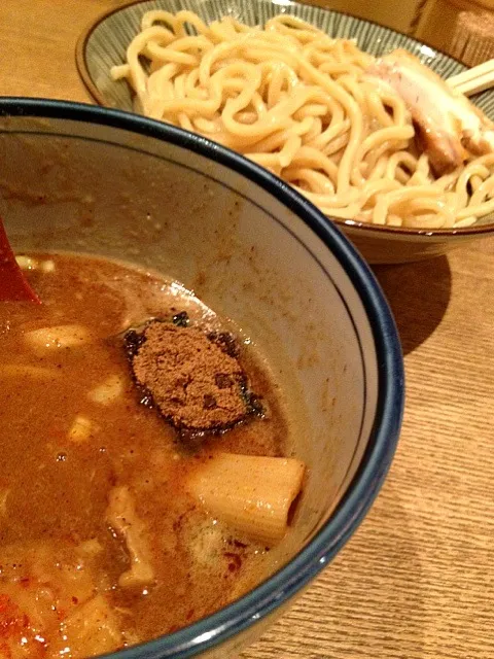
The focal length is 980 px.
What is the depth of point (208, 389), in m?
0.309
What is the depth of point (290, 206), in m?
0.285
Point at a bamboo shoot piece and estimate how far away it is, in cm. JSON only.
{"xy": [249, 492], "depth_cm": 27.7}
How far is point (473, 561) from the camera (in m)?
0.318
